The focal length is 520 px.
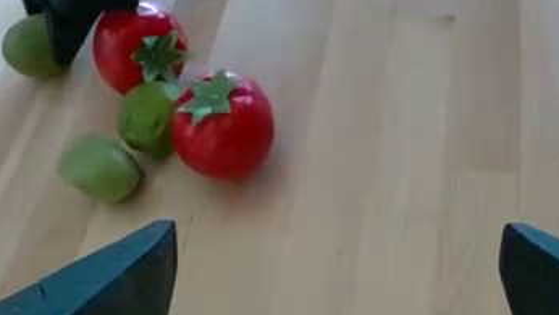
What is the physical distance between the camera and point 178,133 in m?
0.330

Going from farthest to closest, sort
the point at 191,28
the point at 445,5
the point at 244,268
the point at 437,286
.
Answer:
the point at 191,28, the point at 445,5, the point at 244,268, the point at 437,286

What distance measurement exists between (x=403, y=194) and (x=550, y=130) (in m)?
0.106

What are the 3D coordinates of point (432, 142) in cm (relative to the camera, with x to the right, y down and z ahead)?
(10.2, -1.0, 34.8)

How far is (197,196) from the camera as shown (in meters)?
0.361

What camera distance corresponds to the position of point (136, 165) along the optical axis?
36.5cm

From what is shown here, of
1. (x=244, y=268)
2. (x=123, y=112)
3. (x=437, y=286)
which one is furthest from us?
(x=123, y=112)

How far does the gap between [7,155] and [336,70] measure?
0.264 meters

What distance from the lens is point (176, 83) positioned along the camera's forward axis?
37.8 cm

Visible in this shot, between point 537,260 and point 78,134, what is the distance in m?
0.376

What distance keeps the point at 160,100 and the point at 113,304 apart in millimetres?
289

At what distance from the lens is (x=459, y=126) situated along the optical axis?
35.0 centimetres

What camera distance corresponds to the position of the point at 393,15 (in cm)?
40.6

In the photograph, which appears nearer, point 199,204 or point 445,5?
point 199,204

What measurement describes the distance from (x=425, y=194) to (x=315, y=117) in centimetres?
9.5

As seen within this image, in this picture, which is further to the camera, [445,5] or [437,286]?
[445,5]

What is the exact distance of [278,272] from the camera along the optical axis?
0.325m

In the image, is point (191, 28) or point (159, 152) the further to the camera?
point (191, 28)

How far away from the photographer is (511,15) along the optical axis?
0.386 m

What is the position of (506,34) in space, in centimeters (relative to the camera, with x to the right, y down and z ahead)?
(16.6, -9.0, 37.9)

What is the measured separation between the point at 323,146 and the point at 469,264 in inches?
4.77

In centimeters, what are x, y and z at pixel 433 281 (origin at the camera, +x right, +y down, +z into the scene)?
(9.1, 7.3, 30.6)

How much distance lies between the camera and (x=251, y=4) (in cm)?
43.9
